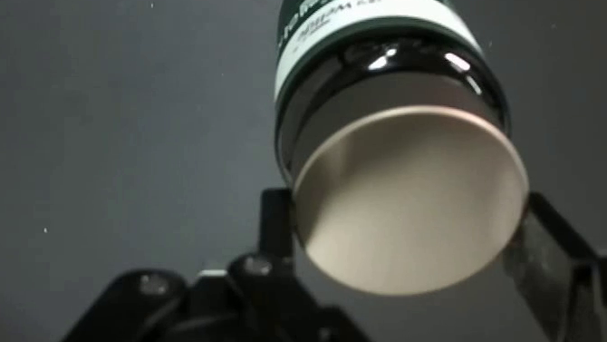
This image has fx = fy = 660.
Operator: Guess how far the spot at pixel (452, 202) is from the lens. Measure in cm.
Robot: 15.6
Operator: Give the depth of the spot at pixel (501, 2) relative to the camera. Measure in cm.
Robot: 37.4
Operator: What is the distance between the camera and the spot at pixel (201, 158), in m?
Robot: 0.432
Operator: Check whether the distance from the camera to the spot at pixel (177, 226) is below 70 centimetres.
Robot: yes
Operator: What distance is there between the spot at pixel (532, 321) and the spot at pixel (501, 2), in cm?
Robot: 22.2
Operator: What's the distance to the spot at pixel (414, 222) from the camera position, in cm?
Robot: 15.8
